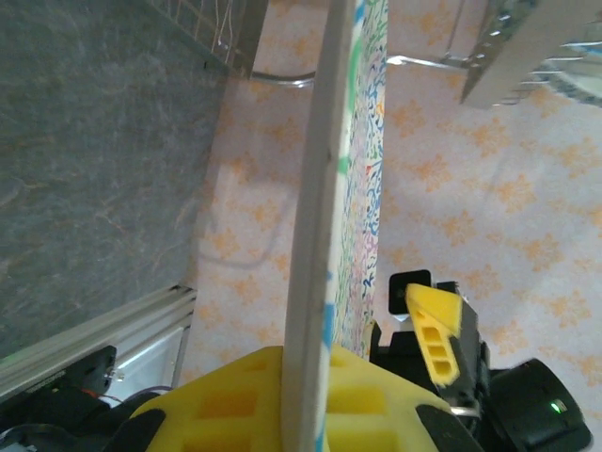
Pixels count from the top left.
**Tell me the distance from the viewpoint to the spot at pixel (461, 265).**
58.0 centimeters

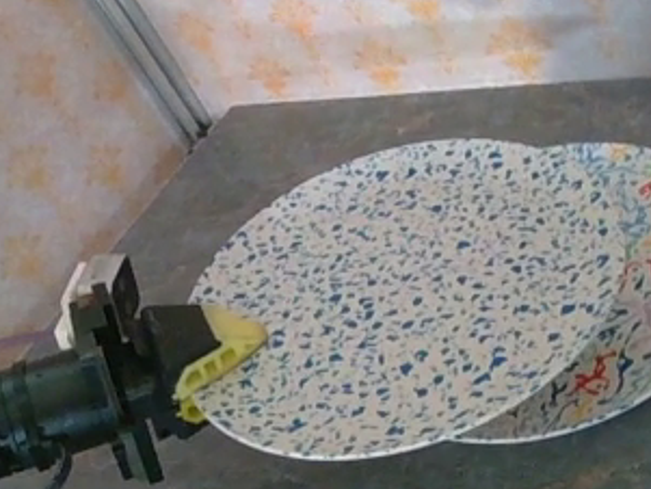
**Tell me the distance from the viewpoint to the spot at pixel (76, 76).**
89.1 centimeters

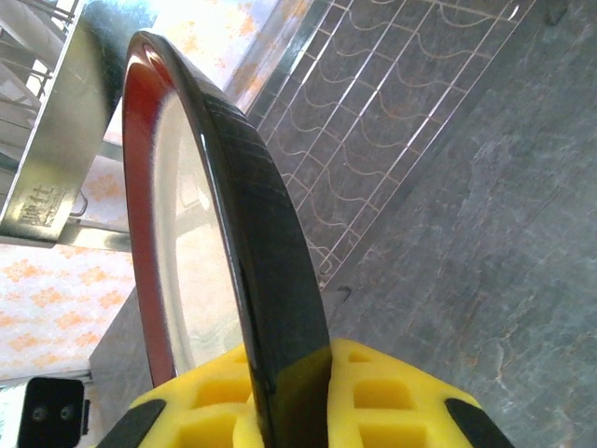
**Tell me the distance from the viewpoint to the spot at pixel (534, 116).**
36.5 centimeters

